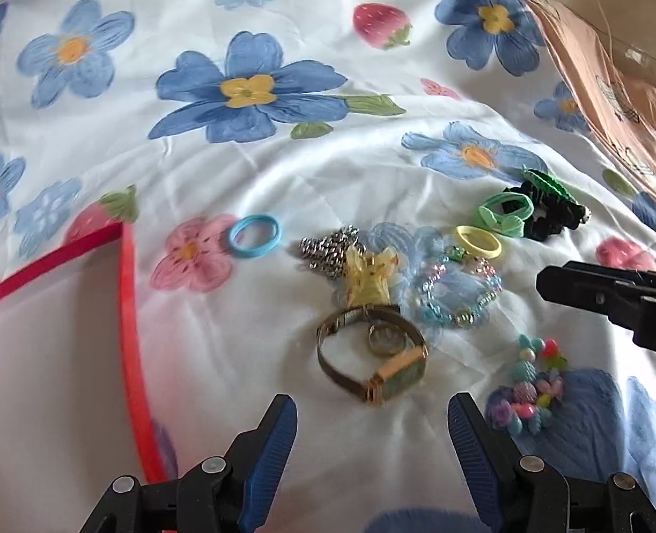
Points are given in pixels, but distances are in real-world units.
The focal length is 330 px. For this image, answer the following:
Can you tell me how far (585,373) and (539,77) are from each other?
0.64m

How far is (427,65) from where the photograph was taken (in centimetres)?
54.4

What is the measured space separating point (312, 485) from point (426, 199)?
0.748ft

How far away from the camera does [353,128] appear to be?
1.166 feet

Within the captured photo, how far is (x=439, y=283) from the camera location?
21.4cm

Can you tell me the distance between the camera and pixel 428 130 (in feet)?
1.24

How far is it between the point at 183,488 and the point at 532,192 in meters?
0.33

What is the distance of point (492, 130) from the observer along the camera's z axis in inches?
16.16

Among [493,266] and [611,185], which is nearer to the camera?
[493,266]

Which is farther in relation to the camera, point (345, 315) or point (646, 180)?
point (646, 180)

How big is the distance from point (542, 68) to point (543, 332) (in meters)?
0.63

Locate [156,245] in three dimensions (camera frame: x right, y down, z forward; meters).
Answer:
(-0.139, -0.021, 0.248)

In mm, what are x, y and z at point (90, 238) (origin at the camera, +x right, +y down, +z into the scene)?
(-184, -29, 212)

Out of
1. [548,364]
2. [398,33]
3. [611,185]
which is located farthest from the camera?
[398,33]

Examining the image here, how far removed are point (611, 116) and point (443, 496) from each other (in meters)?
0.99

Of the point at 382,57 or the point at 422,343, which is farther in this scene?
the point at 382,57

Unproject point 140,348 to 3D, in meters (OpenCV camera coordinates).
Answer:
(-0.118, 0.046, 0.181)

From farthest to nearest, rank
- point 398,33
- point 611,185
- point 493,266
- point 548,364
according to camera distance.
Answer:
point 398,33 → point 611,185 → point 493,266 → point 548,364

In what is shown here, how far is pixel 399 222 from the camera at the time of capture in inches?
9.99

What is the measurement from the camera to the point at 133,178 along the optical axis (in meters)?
0.32

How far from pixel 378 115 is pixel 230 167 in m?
0.20

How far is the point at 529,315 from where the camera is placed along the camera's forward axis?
0.638ft

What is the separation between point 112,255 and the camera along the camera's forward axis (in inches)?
8.61
